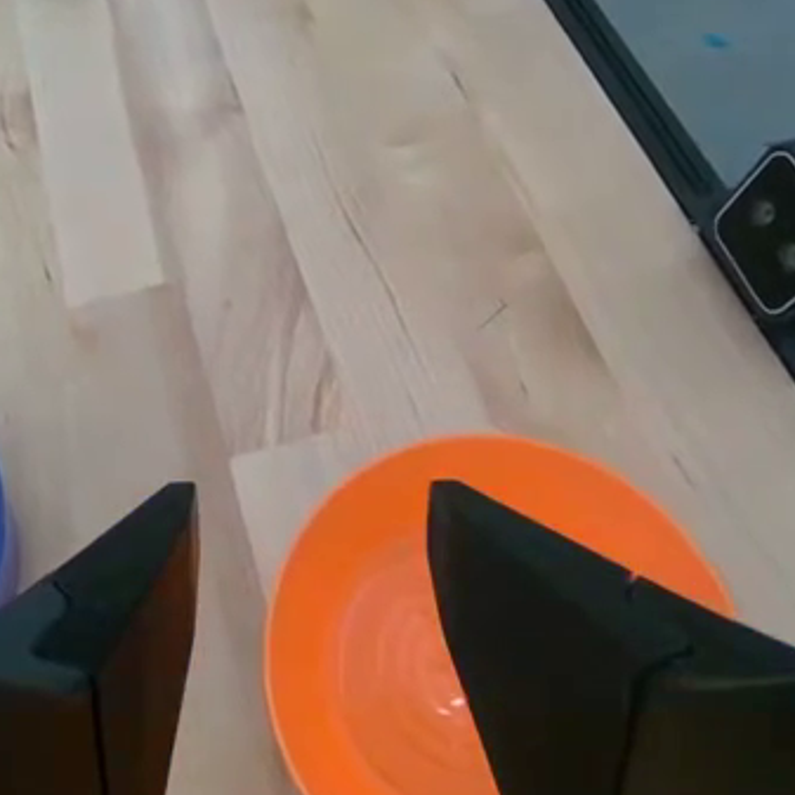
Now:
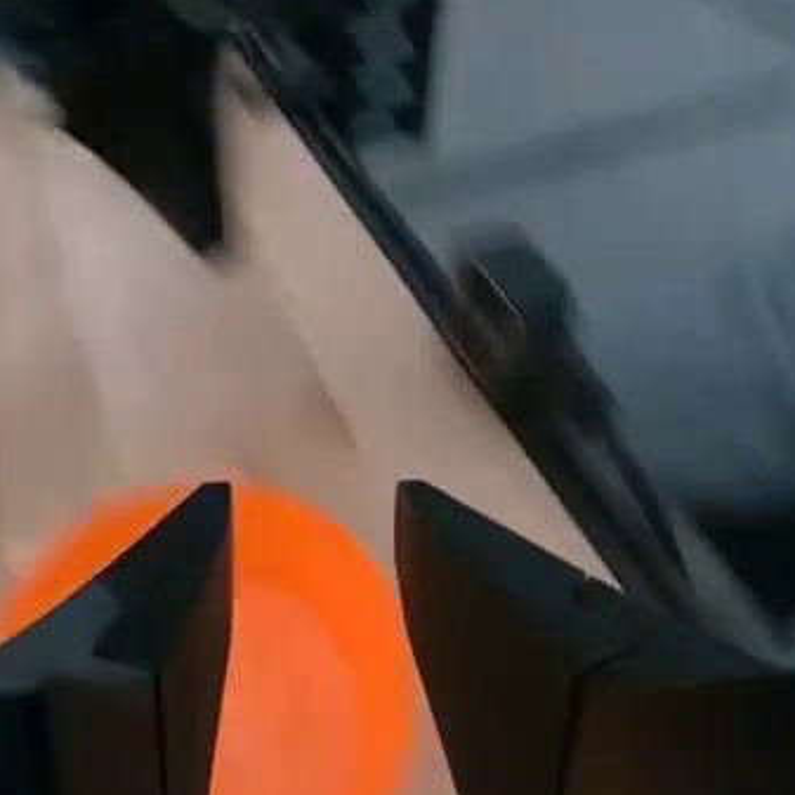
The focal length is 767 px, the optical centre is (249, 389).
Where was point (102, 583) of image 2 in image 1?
on the gripper
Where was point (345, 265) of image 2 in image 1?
[583, 136]
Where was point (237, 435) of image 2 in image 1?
[470, 346]
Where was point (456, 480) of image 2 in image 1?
[724, 418]
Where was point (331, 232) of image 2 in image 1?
[564, 90]
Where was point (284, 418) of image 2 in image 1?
[522, 329]
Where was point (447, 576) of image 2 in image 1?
on the gripper
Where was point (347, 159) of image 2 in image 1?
out of view
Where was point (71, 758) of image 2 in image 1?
on the gripper
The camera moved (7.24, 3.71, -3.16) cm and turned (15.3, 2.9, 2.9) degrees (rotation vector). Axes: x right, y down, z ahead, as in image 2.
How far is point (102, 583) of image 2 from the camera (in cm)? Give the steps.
In image 1: it moves with the camera, so can't triangulate
Depth by eye: about 7.4 cm
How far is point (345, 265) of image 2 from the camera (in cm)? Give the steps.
In image 1: (583, 136)
Lens distortion: small
Without the rotation = (583, 136) rotated by (-15.3, -2.9, -2.9) degrees = (515, 338)
Parallax in x = 515 - 345 = 170 px
Pixels from centre = 515 - 249 = 266 px
Depth = (focal length * move right - pixels from centre * move ahead) / parallax = (767 * 7.24 - 266 * (-3.16)) / 170 = (5553.08 - (-840.56)) / 170 = 6393.64 / 170 = 37.6 cm
